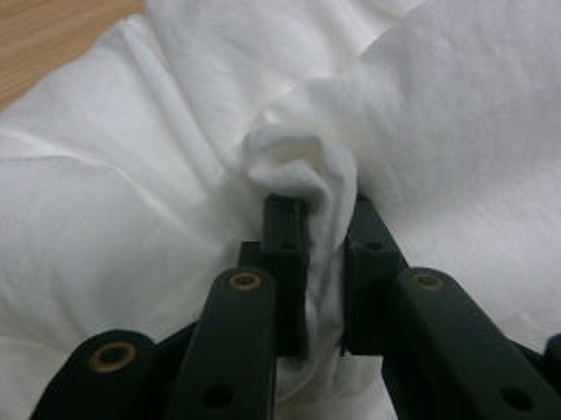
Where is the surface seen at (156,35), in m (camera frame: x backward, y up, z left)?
(-0.144, 0.067, 0.047)

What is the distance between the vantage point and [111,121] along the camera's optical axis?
0.391 feet

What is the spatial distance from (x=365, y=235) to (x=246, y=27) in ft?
0.350

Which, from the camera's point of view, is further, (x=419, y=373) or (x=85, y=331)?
(x=85, y=331)

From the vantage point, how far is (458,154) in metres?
0.111

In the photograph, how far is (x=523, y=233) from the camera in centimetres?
12.1

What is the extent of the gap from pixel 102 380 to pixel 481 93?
110 millimetres

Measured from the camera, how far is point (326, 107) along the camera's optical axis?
111 mm

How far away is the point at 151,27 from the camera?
148 mm

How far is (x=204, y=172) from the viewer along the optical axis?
114mm

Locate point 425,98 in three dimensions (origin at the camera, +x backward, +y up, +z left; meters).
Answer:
(-0.103, 0.030, -0.039)

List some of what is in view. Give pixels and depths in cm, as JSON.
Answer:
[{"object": "white garment", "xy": [300, 184], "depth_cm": 9.5}]

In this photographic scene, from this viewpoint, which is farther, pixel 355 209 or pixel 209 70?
pixel 209 70

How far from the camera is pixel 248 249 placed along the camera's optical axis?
0.289 feet

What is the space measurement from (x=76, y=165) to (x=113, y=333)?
0.213 feet

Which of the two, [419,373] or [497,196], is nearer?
[419,373]

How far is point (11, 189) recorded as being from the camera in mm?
100

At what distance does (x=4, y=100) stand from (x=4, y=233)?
7.8cm
